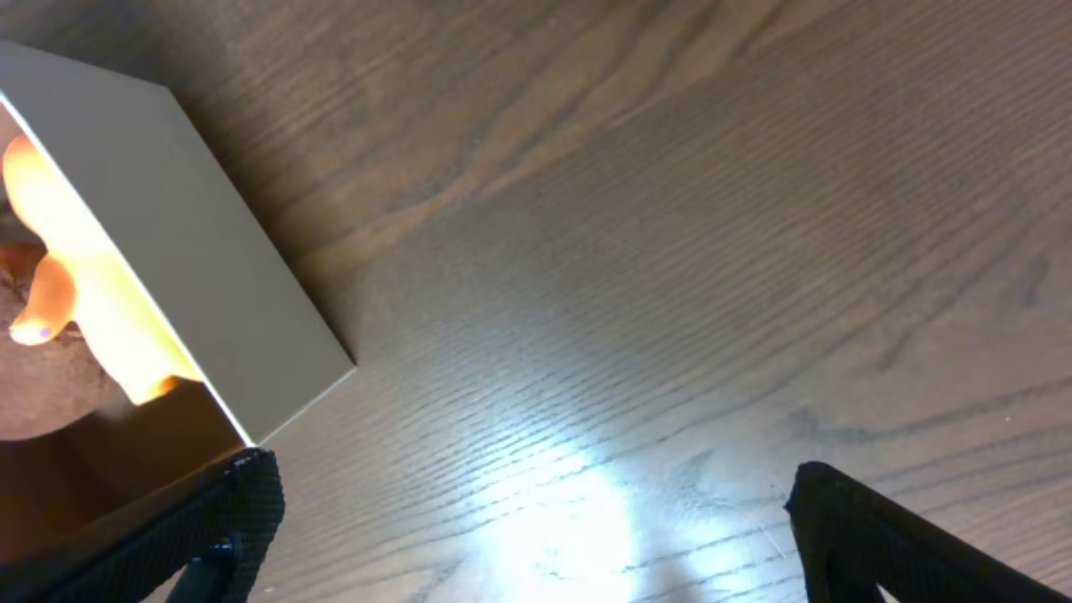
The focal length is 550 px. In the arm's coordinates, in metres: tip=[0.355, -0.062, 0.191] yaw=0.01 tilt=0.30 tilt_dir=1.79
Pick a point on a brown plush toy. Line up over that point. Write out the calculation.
Brown plush toy: pixel (57, 386)
Going straight down, the gripper lands at: (557, 313)
Error right in the image ≈ -0.243 m
Error up in the image ≈ -0.031 m
Image right, in the arm's axes = (cos(yaw), sin(yaw)) = (cos(0.01), sin(0.01)) = (1.000, 0.010)
Image up, in the arm's axes = (-sin(yaw), cos(yaw)) = (-0.010, 1.000)
Move = error right * image right + error up * image up = -0.243 * (1.000, 0.010) + (-0.031) * (-0.010, 1.000) = (-0.243, -0.033) m
Target = tip + move = (0.355, -0.062) + (-0.243, -0.033) = (0.112, -0.095) m
Length of the move = sqrt((-0.243)^2 + (-0.033)^2) = 0.245 m
Lined up already (within 0.02 m)? 0.245 >= 0.02, so no
